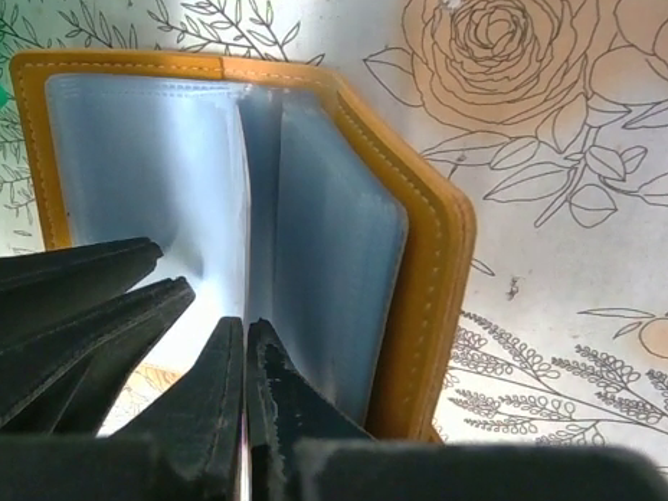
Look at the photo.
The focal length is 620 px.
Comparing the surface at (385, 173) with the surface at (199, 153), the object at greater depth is the surface at (199, 153).
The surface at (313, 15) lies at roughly 139 mm from the camera.
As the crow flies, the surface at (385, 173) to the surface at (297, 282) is 41 mm.
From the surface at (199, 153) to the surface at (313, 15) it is 43 mm.
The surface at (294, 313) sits 148 mm from the camera.
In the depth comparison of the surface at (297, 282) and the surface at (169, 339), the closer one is the surface at (297, 282).
